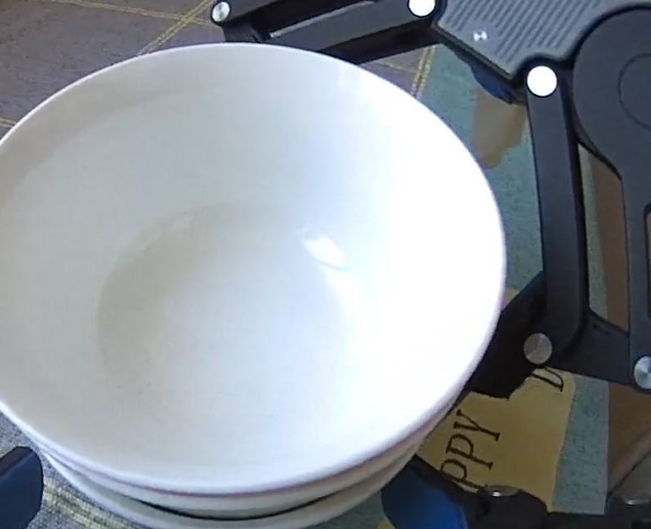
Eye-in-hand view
depth of point column 48, row 135
1. 36 millimeters
2. 251 millimeters
3. 131 millimeters
4. 69 millimeters
Answer:
3.
Figure out the depth difference between point column 86, row 500 and the closer point column 643, row 198
1. 48 millimeters
2. 32 millimeters
Answer:
2.
Does point column 621, row 348 sit beyond the 200 millimeters mark from the camera?
1. Yes
2. No
Answer:
2.
How far off is point column 91, row 416 from whoever took this picture?
1. 38 millimeters
2. 67 millimeters
3. 119 millimeters
Answer:
3.
Any idea how far point column 621, row 348 is from point column 105, row 37?
1. 345 millimeters
2. 513 millimeters
Answer:
1.
Is the camera more than 200 millimeters away from point column 127, row 11?
1. No
2. Yes
Answer:
2.
Report the depth value at point column 105, row 37.
1. 1497 millimeters
2. 355 millimeters
3. 729 millimeters
Answer:
2.
Distance, point column 91, row 416 to point column 86, row 500?
1. 98 millimeters
2. 32 millimeters
3. 18 millimeters
4. 56 millimeters
Answer:
4.
